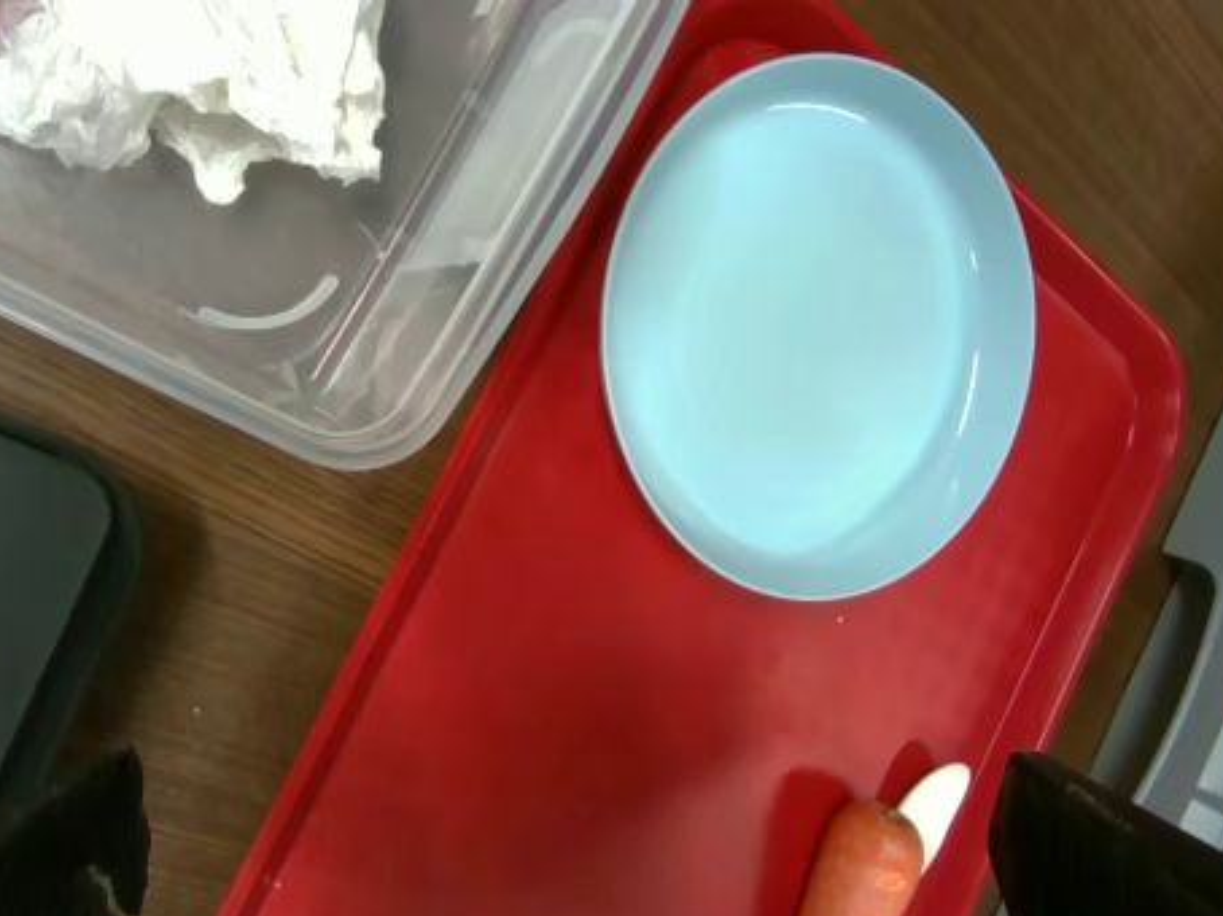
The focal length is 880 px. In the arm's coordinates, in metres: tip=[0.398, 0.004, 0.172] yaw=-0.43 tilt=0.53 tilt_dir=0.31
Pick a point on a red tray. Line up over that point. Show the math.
Red tray: pixel (607, 726)
Where the gripper would land: (331, 538)
Gap right in the image ≈ 0.092 m
Gap up in the image ≈ -0.072 m
Image right, in the arm's axes = (cos(yaw), sin(yaw)) = (cos(-0.43), sin(-0.43)) = (0.909, -0.417)
Image up, in the arm's axes = (-sin(yaw), cos(yaw)) = (0.417, 0.909)
Move = gap right × image right + gap up × image up = 0.092 × (0.909, -0.417) + (-0.072) × (0.417, 0.909) = (0.054, -0.104) m
Target = tip + move = (0.398, 0.004) + (0.054, -0.104) = (0.452, -0.100) m
Length of the move = √(0.054² + (-0.104)²) = 0.117 m
Lined up already (within 0.02 m)? 0.117 ≥ 0.02, so no
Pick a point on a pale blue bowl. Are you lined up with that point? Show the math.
Pale blue bowl: pixel (822, 281)
Where the gripper would land: (331, 538)
Gap right in the image ≈ 0.175 m
Gap up in the image ≈ 0.085 m
Image right, in the arm's axes = (cos(yaw), sin(yaw)) = (cos(-0.43), sin(-0.43)) = (0.909, -0.417)
Image up, in the arm's axes = (-sin(yaw), cos(yaw)) = (0.417, 0.909)
Move = gap right × image right + gap up × image up = 0.175 × (0.909, -0.417) + 0.085 × (0.417, 0.909) = (0.195, 0.004) m
Target = tip + move = (0.398, 0.004) + (0.195, 0.004) = (0.593, 0.008) m
Length of the move = √(0.195² + 0.004²) = 0.195 m
Lined up (within 0.02 m)? 0.195 ≥ 0.02, so no
